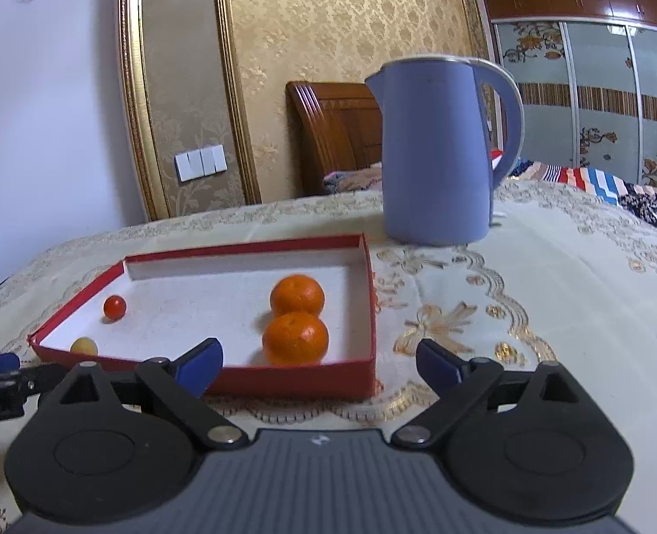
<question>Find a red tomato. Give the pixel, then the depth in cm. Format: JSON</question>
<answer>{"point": [114, 306], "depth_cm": 28.6}</answer>
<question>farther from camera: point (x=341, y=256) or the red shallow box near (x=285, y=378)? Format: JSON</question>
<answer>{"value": "point (x=341, y=256)"}</answer>
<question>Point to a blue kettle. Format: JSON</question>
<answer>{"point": [441, 153]}</answer>
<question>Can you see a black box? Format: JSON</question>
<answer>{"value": false}</answer>
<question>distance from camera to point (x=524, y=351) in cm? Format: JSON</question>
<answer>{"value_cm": 19.3}</answer>
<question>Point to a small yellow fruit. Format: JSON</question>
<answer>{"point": [84, 346]}</answer>
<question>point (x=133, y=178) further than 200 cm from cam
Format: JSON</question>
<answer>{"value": false}</answer>
